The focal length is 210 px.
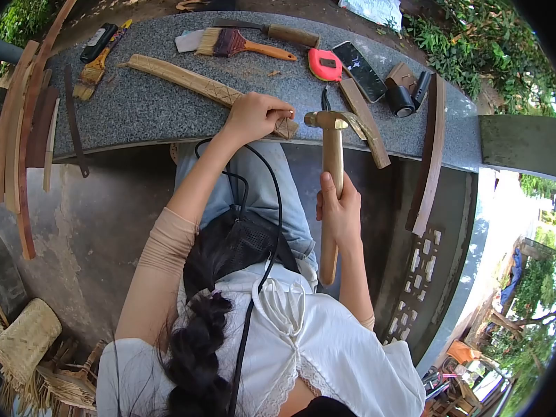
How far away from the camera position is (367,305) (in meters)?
0.332

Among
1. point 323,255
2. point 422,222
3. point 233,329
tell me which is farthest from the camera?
point 422,222

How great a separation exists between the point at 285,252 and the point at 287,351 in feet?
0.644

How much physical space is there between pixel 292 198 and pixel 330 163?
16.7 cm

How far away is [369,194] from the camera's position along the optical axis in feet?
3.721

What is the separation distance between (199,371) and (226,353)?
0.036m

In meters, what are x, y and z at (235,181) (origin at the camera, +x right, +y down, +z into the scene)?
(-0.102, -0.064, 0.498)

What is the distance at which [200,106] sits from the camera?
0.326m

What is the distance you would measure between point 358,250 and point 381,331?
54.72 inches

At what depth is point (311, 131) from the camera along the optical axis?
0.382 m

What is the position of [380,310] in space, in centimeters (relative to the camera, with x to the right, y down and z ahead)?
(74.9, 72.1, 127.9)

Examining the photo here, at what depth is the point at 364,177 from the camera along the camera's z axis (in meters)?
1.099

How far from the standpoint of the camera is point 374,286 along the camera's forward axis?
1299mm

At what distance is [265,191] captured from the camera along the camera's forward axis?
0.432 m

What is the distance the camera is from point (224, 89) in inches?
12.42

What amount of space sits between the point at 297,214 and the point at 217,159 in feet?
0.724

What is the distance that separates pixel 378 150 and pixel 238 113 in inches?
11.51

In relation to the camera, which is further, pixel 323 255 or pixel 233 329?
pixel 323 255

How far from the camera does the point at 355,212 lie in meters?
0.311

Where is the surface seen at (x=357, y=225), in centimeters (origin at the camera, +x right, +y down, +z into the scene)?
(12.3, 2.7, 31.5)

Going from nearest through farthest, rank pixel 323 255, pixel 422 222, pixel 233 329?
pixel 233 329 → pixel 323 255 → pixel 422 222

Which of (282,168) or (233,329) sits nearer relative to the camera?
(233,329)
